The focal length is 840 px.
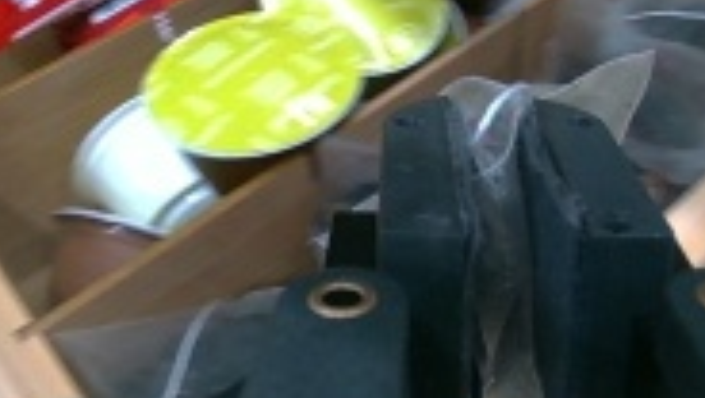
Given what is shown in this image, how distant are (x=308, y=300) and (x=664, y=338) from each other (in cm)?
2.9

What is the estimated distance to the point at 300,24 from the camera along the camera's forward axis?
0.216 m

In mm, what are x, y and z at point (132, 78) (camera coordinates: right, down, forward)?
(-61, -34, 235)

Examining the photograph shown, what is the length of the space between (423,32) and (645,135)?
0.228 feet

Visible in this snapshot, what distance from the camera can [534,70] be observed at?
0.773 ft

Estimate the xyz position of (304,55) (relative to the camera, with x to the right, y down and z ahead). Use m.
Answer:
(-0.012, -0.036, 0.204)

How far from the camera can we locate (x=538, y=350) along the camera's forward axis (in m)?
0.087

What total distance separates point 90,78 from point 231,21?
42 mm

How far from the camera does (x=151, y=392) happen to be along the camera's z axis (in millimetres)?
178

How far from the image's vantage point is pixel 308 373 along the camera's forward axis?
63mm

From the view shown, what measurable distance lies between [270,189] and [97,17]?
0.304 ft

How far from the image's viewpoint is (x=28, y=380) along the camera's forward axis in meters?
0.165

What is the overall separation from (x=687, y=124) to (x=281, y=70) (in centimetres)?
10.0

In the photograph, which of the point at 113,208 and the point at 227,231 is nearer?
the point at 227,231

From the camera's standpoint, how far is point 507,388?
9.3 centimetres

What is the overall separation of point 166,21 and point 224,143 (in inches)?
2.41

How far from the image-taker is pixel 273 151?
0.186 m

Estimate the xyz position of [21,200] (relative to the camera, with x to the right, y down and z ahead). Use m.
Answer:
(-0.091, 0.000, 0.237)

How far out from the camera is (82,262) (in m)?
0.210
